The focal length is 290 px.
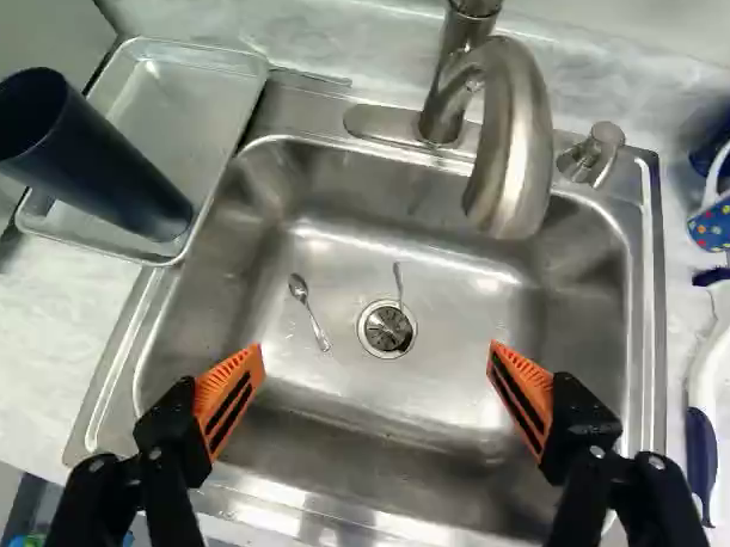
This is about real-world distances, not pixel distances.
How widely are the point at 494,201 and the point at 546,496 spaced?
38.4 cm

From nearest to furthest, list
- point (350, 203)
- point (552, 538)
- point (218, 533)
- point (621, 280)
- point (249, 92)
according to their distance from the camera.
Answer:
1. point (552, 538)
2. point (218, 533)
3. point (621, 280)
4. point (249, 92)
5. point (350, 203)

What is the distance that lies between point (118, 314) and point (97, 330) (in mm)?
29

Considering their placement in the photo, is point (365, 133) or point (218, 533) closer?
point (218, 533)

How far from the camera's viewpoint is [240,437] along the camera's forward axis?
351mm

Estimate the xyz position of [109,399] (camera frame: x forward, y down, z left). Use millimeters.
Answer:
(313, 139, 282)

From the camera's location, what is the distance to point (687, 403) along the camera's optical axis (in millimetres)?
289

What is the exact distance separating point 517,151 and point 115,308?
43.5 centimetres

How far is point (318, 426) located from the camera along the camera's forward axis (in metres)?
0.44

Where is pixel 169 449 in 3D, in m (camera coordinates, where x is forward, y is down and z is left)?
(0.105, 0.065, 0.073)

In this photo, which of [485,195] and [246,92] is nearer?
[485,195]

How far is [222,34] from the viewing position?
420 mm

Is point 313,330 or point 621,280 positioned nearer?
point 621,280

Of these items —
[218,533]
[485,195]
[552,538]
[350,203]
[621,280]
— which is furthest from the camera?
[350,203]

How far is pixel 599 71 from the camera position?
34.1 centimetres

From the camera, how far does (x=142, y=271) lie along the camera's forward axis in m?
0.35

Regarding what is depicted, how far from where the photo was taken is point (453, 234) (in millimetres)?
523

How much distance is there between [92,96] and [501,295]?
27.96 inches

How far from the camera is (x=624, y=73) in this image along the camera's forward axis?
13.22 inches

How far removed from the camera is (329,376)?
508mm

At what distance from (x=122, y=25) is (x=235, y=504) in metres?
0.67

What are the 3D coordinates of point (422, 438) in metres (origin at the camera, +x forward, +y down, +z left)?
(0.460, 0.274, -0.094)

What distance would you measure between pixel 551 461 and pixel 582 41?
1.471 feet
